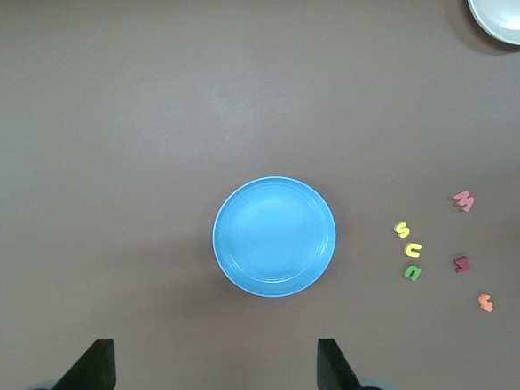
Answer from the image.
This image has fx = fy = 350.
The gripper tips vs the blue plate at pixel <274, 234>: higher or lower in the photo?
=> lower
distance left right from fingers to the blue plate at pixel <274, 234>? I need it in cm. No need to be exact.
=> right: 7
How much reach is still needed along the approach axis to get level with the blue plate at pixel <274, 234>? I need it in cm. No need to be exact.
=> 40
